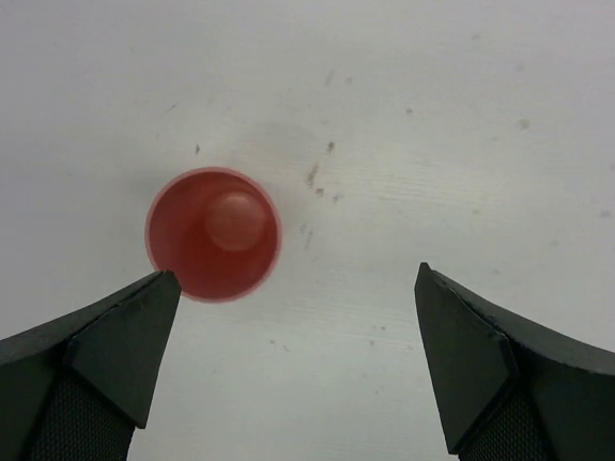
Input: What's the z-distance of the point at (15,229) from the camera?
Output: About 13.2 in.
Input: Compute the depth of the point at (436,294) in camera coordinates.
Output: Approximately 5.0 in.
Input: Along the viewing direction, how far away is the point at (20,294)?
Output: 13.5 in from the camera.
